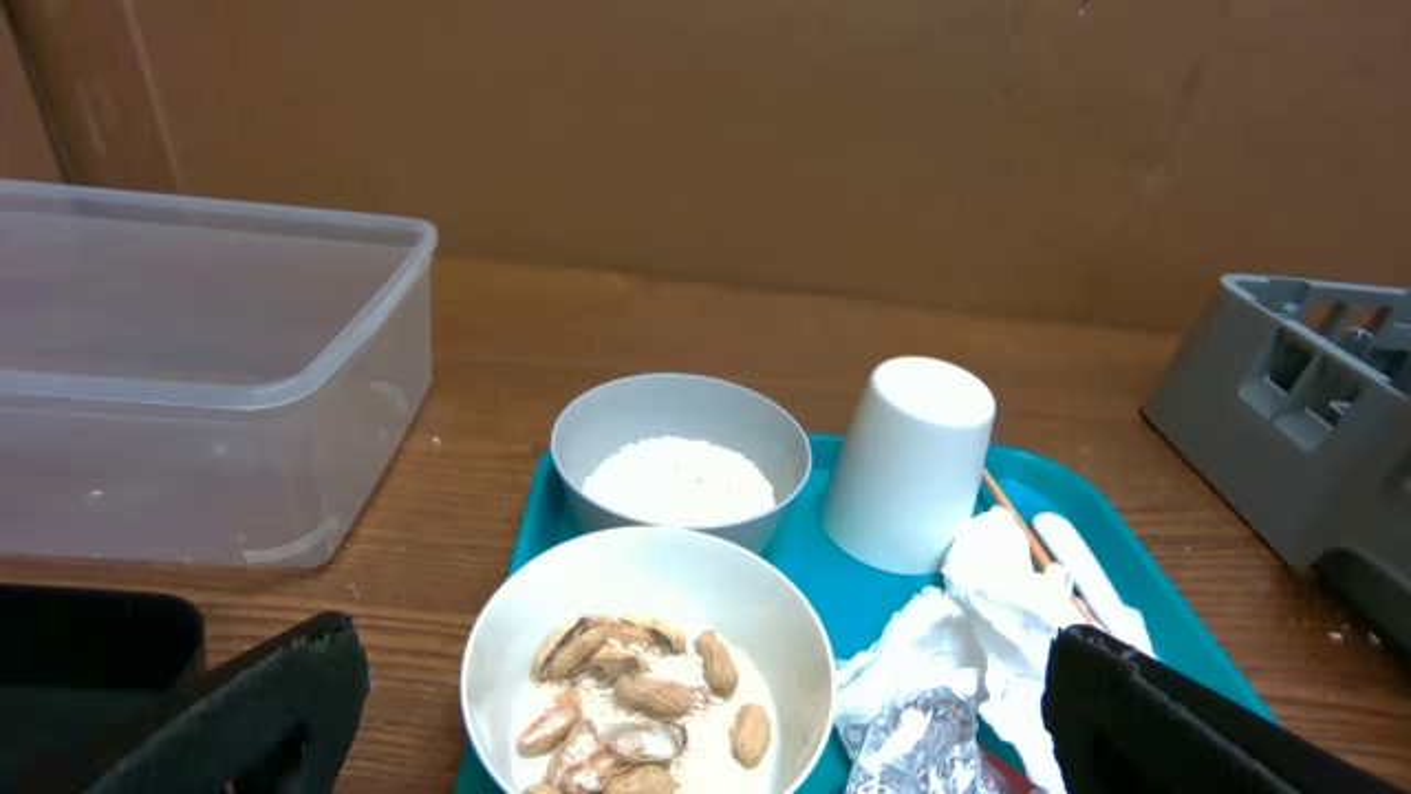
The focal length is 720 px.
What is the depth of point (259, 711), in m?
0.074
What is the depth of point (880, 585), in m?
0.331
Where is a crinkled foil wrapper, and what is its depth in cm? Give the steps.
Location: (913, 748)
Edge pixels: (845, 741), (975, 741)
Size in the image = 975 - 845 = 130 px
Real size: about 4.4 cm
Distance = focal length * real size / size in the image = 720 * 4.4 / 130 = 24.4 cm
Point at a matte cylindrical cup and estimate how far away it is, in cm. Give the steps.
Location: (909, 470)
Edge pixels: (878, 567), (946, 362)
Size in the image = sqrt((946 - 878)^2 + (567 - 362)^2) = 216 px
Real size: about 10.1 cm
Distance = focal length * real size / size in the image = 720 * 10.1 / 216 = 33.7 cm
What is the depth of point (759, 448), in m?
0.366
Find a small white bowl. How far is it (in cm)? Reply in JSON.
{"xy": [658, 572], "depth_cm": 28.3}
